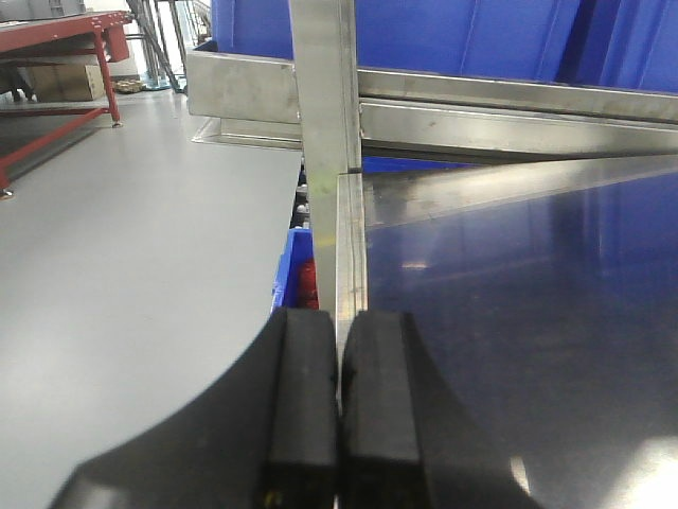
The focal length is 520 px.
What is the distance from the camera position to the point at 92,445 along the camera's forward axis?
1.196 m

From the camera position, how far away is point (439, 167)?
24.34 inches

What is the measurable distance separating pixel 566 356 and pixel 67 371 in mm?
1397

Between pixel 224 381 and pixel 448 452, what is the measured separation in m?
0.038

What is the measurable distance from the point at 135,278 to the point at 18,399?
516 millimetres

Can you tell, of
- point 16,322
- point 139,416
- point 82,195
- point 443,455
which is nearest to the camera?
point 443,455

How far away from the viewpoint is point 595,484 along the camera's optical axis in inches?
8.96

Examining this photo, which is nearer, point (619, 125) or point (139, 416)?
point (619, 125)

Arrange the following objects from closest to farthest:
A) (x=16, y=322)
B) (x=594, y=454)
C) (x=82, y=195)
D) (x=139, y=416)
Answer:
(x=594, y=454) < (x=139, y=416) < (x=16, y=322) < (x=82, y=195)

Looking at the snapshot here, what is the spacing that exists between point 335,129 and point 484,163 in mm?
179

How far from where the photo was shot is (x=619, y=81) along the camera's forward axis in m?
0.623

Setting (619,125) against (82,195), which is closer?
(619,125)

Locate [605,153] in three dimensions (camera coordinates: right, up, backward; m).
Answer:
(0.308, 0.087, -0.592)

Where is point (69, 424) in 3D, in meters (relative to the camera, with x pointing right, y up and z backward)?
(-0.613, -0.456, -1.239)

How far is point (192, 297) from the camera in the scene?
1.634m

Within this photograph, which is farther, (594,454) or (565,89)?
(565,89)

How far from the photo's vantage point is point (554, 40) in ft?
2.163

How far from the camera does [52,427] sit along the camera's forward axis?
48.59 inches

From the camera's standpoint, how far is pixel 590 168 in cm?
57.0

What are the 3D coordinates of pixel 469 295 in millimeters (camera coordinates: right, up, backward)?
(96, -44, -360)

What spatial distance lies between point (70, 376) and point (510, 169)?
1.265 m

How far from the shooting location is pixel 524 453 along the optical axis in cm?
24.3
